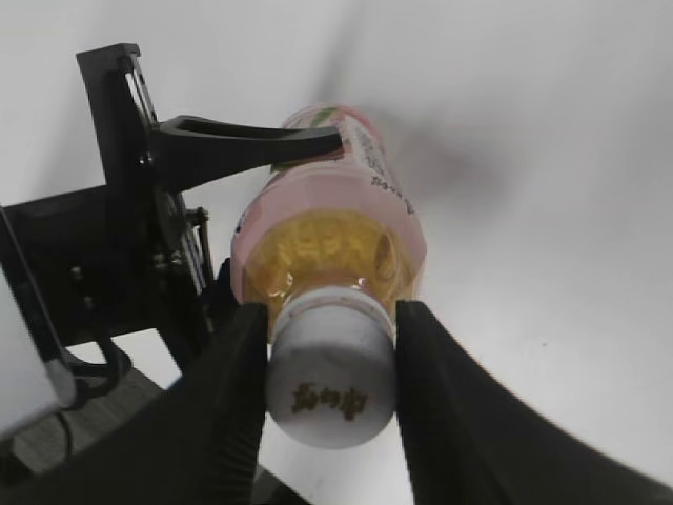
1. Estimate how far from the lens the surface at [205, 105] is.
0.397 meters.
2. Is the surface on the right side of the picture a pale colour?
Yes, the surface there is a pale whitish grey.
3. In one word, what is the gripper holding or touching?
Bottle
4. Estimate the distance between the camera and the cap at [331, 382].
0.107 meters.
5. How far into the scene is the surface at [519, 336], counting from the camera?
0.304 meters.
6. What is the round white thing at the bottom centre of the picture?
A bottle cap
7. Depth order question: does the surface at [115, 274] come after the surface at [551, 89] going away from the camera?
No.
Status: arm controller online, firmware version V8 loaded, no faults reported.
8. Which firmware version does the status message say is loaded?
Version V8
